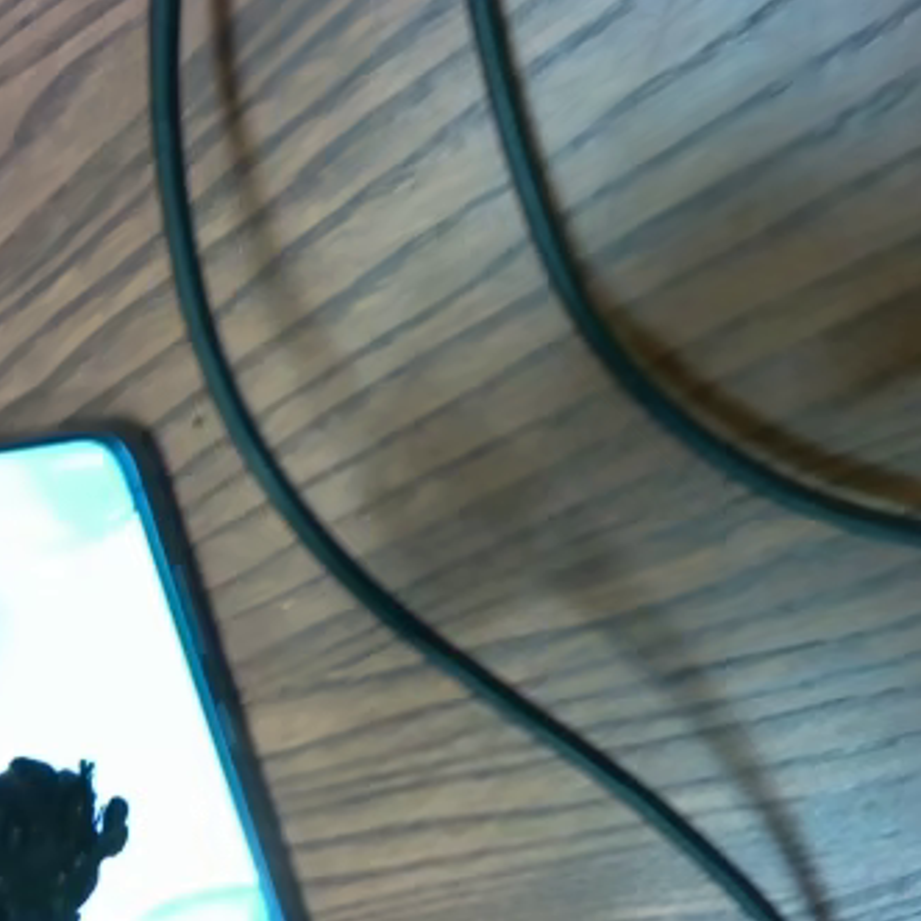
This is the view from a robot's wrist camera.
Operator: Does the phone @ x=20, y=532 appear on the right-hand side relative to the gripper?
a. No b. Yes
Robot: a. No
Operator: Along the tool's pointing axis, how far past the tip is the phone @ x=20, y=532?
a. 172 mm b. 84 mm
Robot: b. 84 mm
